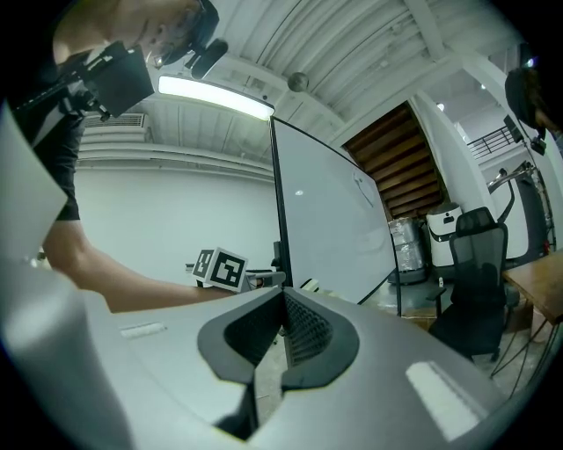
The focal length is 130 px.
please estimate depth for point <276, 112>
A: 1.49 m
B: 0.60 m
C: 0.95 m
Answer:
A: 1.49 m
How far is point <276, 112> located from point <397, 188>?
A: 4.72 m
B: 2.56 m
Answer:
B: 2.56 m
From the camera, how far is point <310, 152>?
A: 1.26 m
B: 0.61 m
Answer:
B: 0.61 m
What's the range from the camera to point <398, 198>?
A: 2.22 m
B: 6.02 m
C: 9.90 m
D: 3.66 m
Answer:
A: 2.22 m
